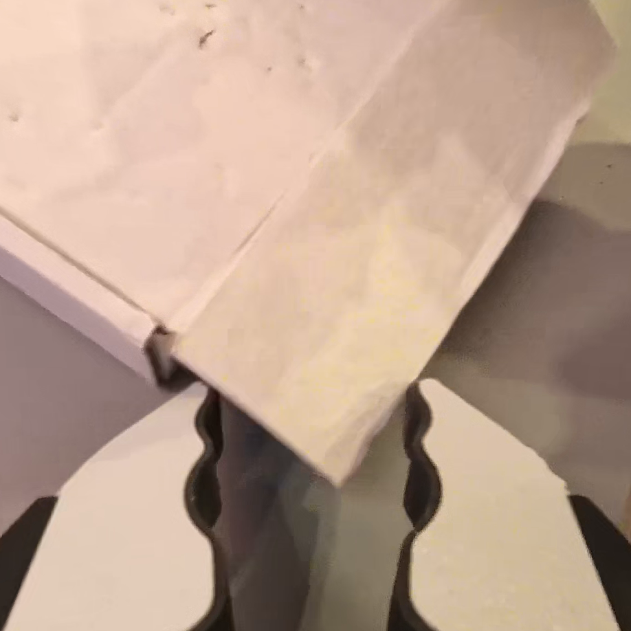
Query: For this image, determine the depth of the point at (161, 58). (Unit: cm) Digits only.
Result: 13.1
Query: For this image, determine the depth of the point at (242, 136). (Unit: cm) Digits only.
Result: 13.0
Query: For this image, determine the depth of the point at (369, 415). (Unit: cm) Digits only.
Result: 12.8
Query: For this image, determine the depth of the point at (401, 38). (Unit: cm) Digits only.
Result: 14.7
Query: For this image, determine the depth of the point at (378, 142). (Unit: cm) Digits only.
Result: 13.9
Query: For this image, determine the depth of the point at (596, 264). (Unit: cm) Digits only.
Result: 21.0
